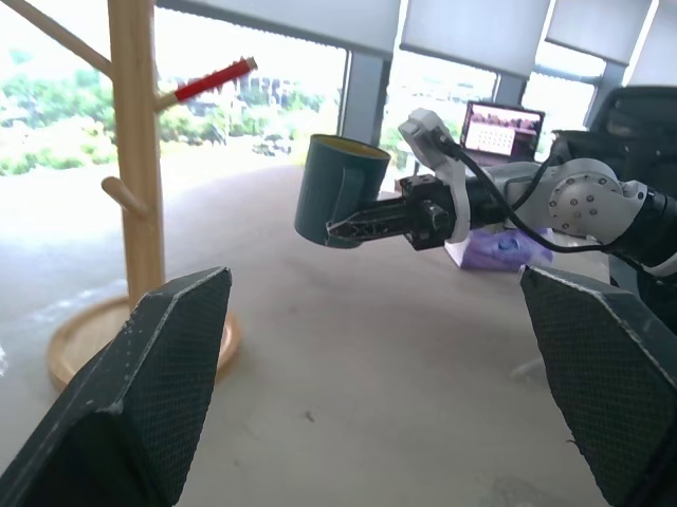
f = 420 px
foreground pick, the spot at (144, 451) vs the spot at (305, 194): The spot at (144, 451).
the spot at (58, 231) observed depth: 19 in.
farther from camera (the spot at (133, 191) vs the spot at (634, 231)): The spot at (634, 231).
